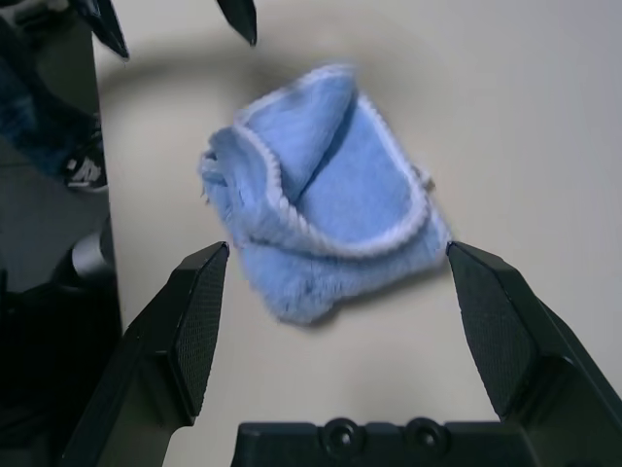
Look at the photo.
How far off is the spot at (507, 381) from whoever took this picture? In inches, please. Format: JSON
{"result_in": 3}
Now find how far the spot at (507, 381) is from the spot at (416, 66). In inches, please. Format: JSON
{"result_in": 11}
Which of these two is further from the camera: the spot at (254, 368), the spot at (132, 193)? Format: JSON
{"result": "spot at (132, 193)"}
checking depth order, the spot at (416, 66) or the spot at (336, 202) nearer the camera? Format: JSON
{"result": "spot at (336, 202)"}
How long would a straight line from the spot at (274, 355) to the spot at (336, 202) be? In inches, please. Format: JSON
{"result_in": 4}
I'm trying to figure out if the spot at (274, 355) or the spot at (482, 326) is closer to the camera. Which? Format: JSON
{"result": "spot at (482, 326)"}
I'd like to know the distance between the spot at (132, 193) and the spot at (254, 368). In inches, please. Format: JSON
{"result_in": 7}
